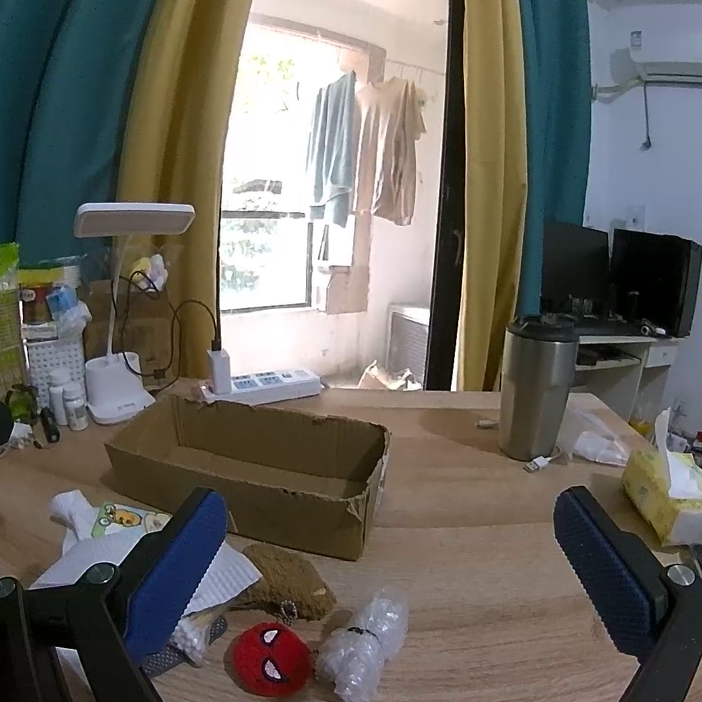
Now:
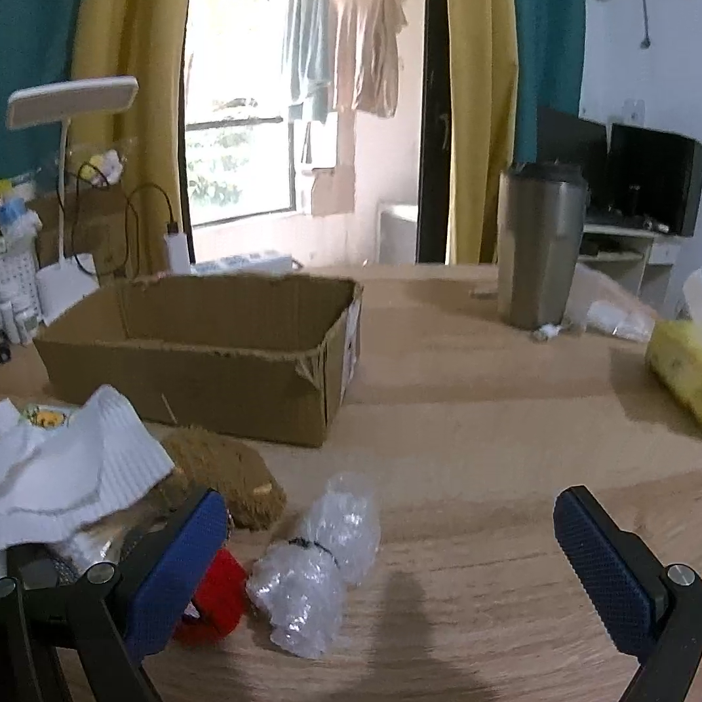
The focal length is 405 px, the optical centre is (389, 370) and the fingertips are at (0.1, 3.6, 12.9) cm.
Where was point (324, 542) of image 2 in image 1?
[373, 630]
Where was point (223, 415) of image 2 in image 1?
[282, 534]
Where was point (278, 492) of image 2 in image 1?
[330, 594]
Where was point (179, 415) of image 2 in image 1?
[242, 528]
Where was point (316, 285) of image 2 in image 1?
[352, 428]
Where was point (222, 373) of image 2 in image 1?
[285, 505]
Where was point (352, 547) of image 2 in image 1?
[391, 634]
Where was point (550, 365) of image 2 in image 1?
[540, 493]
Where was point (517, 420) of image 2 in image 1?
[509, 542]
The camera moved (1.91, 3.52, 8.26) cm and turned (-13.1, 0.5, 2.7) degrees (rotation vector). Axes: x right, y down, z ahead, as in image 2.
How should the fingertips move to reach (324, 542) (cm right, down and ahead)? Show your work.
Match in image 1: (373, 630)
Lens distortion: large, but it mostly cancels out here
Corrected for the turn = (373, 630) rotated by (13.1, -0.5, -2.7) degrees = (380, 515)
Shift in x = 380 - 324 = 56 px
Pixels from centre = 380 - 389 = -9 px
Depth = (focal length * move right - pixels from centre * move ahead) / shift = (405 * 1.91 - (-9) * 8.26) / 56 = (773.55 - (-74.34)) / 56 = 847.89 / 56 = 15.1 cm
Right of the camera ~ -2.6 cm
Down from the camera ~ 6.9 cm
Offset = (right, down, depth) - fingertips = (-2.6, 6.9, 15.1) - (0.1, 3.6, 12.9) = (-2.7, 3.3, 2.2) cm
Between the fingers? no
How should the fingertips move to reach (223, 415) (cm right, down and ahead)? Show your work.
Match in image 1: (282, 534)
Lens distortion: large, but it mostly cancels out here
Corrected for the turn = (282, 534) rotated by (13.1, -0.5, -2.7) degrees = (290, 439)
Shift in x = 290 - 223 = 67 px
Pixels from centre = 290 - 389 = -99 px
Depth = (focal length * move right - pixels from centre * move ahead) / shift = (405 * 1.91 - (-99) * 8.26) / 67 = (773.55 - (-817.74)) / 67 = 1591.29 / 67 = 23.8 cm
Right of the camera ~ -10.3 cm
Down from the camera ~ 2.8 cm
Offset = (right, down, depth) - fingertips = (-10.3, 2.8, 23.8) - (0.1, 3.6, 12.9) = (-10.4, -0.8, 10.9) cm
Between the fingers? no
